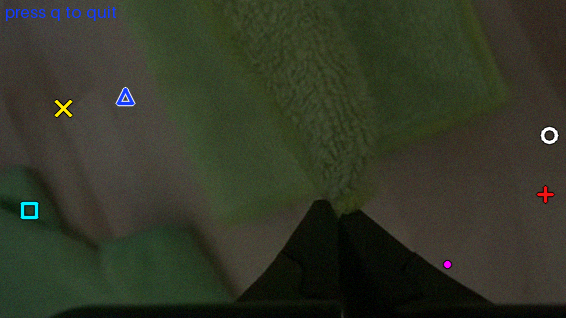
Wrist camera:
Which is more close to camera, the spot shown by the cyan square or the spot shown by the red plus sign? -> Pretty sure it's the spot shown by the red plus sign.
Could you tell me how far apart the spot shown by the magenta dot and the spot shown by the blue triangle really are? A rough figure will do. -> The distance is about 186 mm.
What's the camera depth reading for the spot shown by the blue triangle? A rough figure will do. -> Approximately 229 mm.
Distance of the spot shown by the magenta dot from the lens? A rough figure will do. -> The spot shown by the magenta dot sits about 166 mm away.
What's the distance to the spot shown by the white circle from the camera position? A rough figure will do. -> That's 137 mm.
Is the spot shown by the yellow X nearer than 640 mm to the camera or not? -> Yes.
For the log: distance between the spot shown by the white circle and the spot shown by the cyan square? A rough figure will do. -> About 306 mm.
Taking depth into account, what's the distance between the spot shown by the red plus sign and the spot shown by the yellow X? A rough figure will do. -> Estimated: 262 mm.
